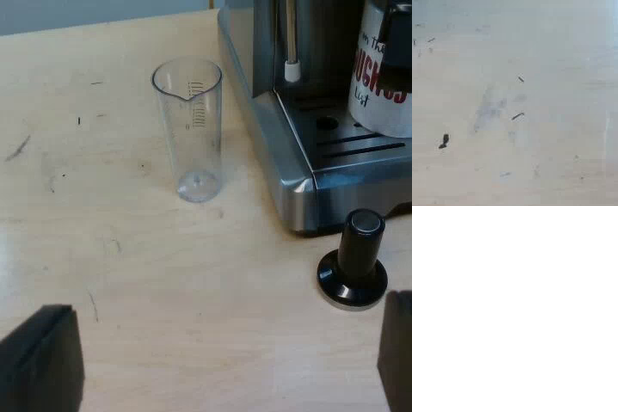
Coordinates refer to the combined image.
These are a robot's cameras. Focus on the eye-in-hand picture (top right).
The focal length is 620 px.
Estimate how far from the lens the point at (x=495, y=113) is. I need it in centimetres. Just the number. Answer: 45.3
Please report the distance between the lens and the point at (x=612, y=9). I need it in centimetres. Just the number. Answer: 52.3
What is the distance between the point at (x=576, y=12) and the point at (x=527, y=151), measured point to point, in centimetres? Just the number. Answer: 15.1
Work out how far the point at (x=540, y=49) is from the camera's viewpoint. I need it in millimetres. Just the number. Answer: 496
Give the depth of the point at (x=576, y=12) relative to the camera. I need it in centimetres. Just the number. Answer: 52.4
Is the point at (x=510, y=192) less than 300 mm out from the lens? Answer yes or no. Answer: No.
